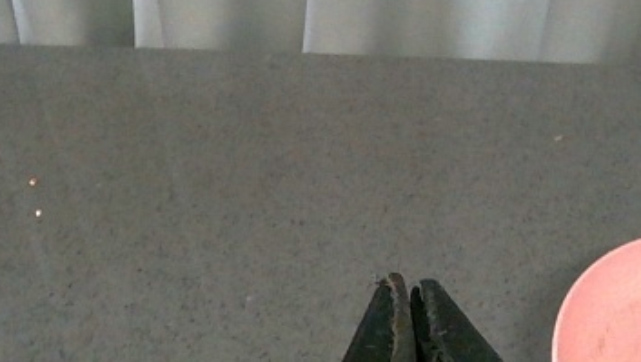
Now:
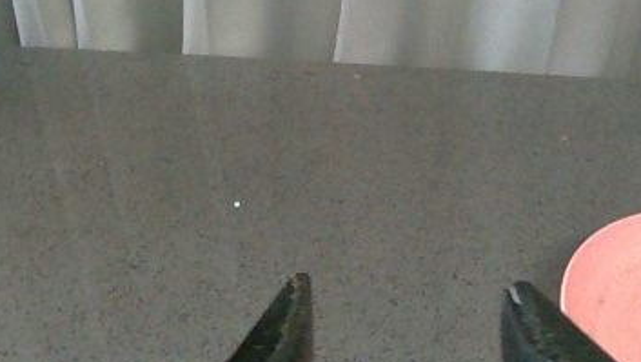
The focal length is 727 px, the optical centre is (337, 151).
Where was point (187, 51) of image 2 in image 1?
[140, 43]
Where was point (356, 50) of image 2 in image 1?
[328, 34]
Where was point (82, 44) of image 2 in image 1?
[24, 36]
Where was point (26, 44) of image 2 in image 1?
out of view
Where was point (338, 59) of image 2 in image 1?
[307, 46]
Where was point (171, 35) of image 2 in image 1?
[123, 22]
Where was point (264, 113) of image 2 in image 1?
[221, 116]
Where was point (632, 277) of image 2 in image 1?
[637, 313]
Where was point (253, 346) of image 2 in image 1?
on the gripper
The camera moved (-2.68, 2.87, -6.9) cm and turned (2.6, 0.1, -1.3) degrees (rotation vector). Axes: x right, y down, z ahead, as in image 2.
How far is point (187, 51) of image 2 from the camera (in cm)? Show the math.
In image 1: (140, 43)
Lens distortion: small
Corrected for the turn = (140, 43) rotated by (-2.6, -0.1, 1.3) degrees = (142, 72)
Parallax in x = 142 − 187 = -45 px
Pixels from centre = 142 − 337 = -195 px
Depth = (focal length × move right − pixels from centre × move ahead) ÷ parallax = (727 × (-2.68) − (-195) × (-6.9)) ÷ (-45) = (-1948.36 − 1345.5) ÷ (-45) = -3293.86 ÷ (-45) = 73.2 cm
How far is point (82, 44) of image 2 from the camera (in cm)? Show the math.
In image 1: (24, 36)
Lens distortion: small
Corrected for the turn = (24, 36) rotated by (-2.6, -0.1, 1.3) degrees = (27, 62)
Parallax in x = 27 − 82 = -55 px
Pixels from centre = 27 − 337 = -310 px
Depth = (focal length × move right − pixels from centre × move ahead) ÷ parallax = (727 × (-2.68) − (-310) × (-6.9)) ÷ (-55) = (-1948.36 − 2139) ÷ (-55) = -4087.36 ÷ (-55) = 74.3 cm
